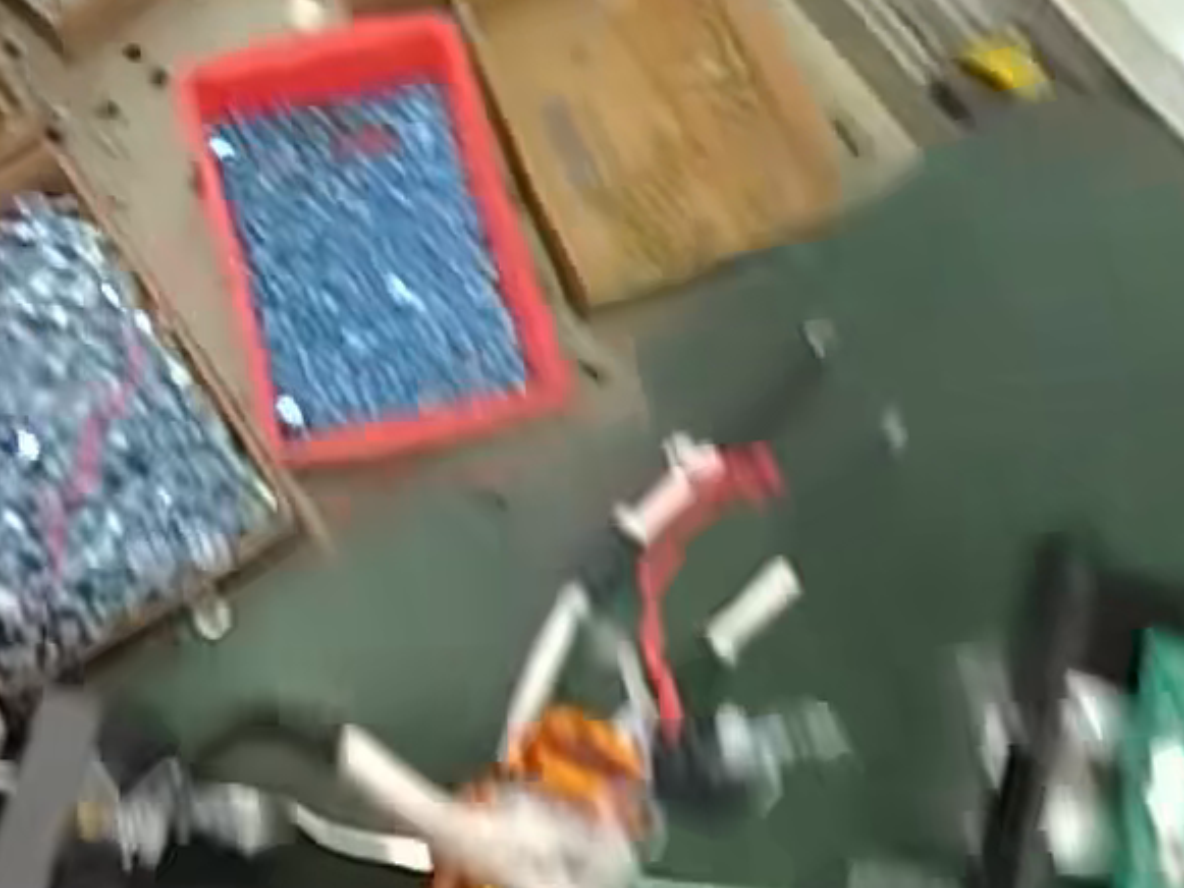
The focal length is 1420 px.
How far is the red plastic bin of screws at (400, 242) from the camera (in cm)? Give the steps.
Edge pixels: (299, 28), (435, 449)
Real size ≈ 20.6 cm
Apparent size = sqrt((435 - 299)^2 + (449 - 28)^2) = 442 px
Distance from the camera = focal length * real size / apparent size = 1420 * 20.6 / 442 = 66.2 cm
